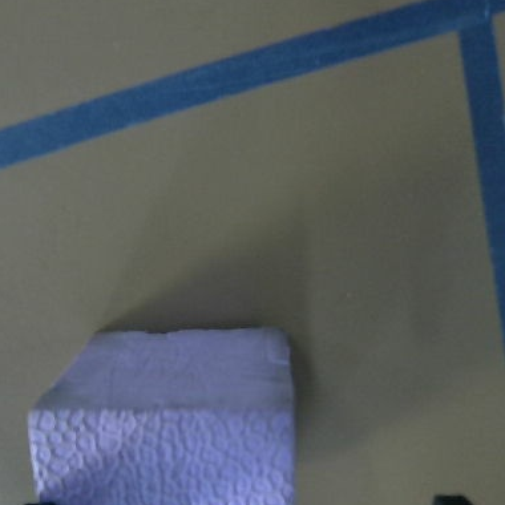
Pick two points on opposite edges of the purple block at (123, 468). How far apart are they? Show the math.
Real span ≈ 5.9 cm
Opposite edges: (32, 468), (294, 468)
Apparent span = 294 - 32 = 262 px
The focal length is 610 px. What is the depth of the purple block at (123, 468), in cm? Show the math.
Depth = focal length × real span / apparent span = 610 × 5.9 / 262 = 13.7 cm
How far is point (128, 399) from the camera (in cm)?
14.1
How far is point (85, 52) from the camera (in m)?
0.17
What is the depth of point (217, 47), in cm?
16.7
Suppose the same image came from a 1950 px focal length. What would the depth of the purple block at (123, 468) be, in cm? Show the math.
Depth = focal length × real span / apparent span = 1950 × 5.9 / 262 = 43.9 cm
